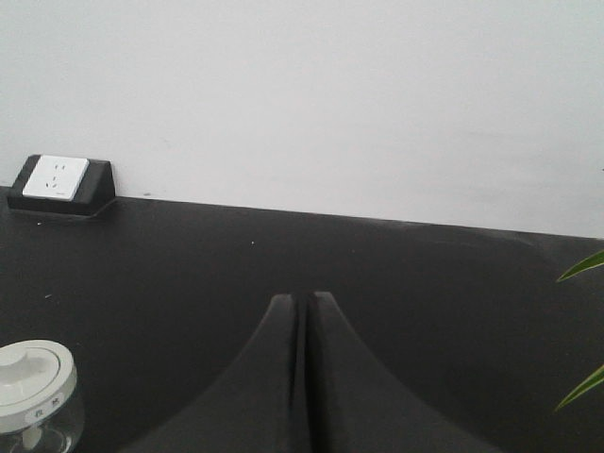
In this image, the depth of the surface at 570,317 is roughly 24 inches.
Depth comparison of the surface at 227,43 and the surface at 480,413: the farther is the surface at 227,43.
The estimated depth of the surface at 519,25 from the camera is 27 inches.
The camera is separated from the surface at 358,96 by 30 inches.
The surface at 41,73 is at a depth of 31 inches.
